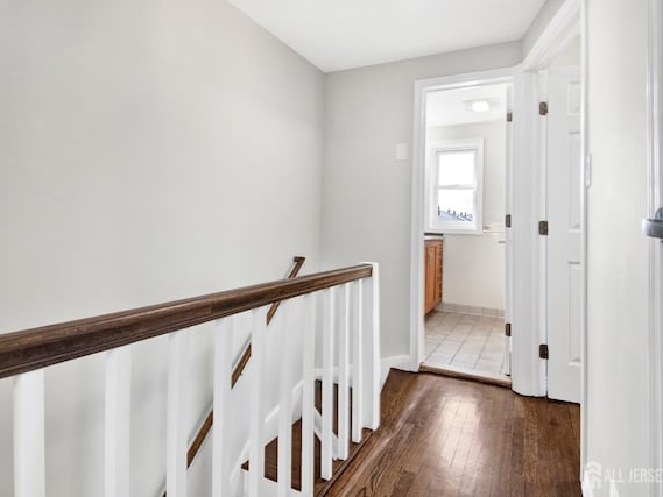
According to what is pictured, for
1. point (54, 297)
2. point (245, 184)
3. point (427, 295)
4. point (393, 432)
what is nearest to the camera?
point (54, 297)

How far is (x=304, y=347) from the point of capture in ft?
4.75

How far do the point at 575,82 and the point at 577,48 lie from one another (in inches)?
13.9

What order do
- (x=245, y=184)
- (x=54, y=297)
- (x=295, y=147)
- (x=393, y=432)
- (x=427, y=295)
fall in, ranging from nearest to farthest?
(x=54, y=297) → (x=393, y=432) → (x=245, y=184) → (x=295, y=147) → (x=427, y=295)

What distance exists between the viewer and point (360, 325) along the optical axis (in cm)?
186

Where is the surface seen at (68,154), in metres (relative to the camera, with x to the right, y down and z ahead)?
(-1.01, -0.36, 1.45)

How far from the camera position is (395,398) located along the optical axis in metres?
2.40

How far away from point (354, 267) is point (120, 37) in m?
1.43

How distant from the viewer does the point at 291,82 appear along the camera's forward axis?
2.76 m

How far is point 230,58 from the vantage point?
2196 millimetres

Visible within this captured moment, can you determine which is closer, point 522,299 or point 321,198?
point 522,299

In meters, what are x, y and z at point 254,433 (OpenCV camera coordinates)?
(-0.24, 0.58, 1.17)

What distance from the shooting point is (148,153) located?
175cm

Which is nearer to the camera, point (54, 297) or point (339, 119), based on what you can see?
point (54, 297)

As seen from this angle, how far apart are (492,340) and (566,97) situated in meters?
2.30

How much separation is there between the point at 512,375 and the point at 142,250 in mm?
2366

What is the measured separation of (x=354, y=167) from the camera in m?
3.06

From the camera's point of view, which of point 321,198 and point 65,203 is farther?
point 321,198

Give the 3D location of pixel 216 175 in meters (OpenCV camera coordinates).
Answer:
(-0.66, -0.42, 2.14)

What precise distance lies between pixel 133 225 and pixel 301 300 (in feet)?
2.85

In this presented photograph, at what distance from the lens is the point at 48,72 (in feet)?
4.51

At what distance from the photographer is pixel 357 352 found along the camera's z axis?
1.84 metres

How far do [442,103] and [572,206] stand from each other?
6.71 feet
